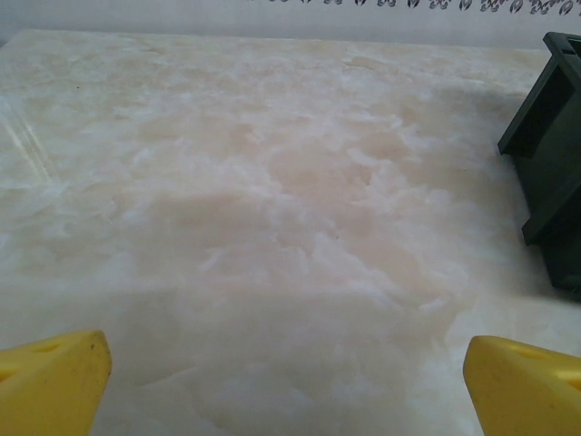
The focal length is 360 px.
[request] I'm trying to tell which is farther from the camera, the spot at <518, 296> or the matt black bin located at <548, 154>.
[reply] matt black bin located at <548, 154>
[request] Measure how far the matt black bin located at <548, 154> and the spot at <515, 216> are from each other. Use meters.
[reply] 0.043
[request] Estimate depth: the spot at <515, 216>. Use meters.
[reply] 0.230
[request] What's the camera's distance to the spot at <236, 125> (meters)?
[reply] 0.281
